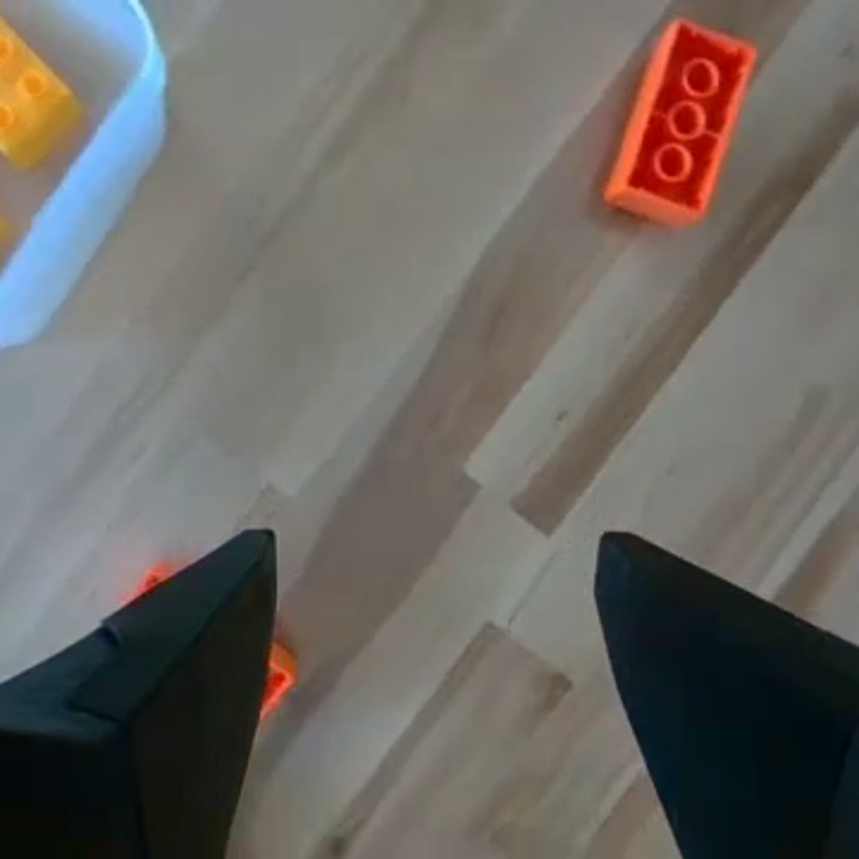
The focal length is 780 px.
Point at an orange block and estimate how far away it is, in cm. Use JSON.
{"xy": [678, 130], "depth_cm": 28.6}
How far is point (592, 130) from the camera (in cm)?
29.8
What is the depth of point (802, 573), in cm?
30.8
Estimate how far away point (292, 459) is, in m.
0.296
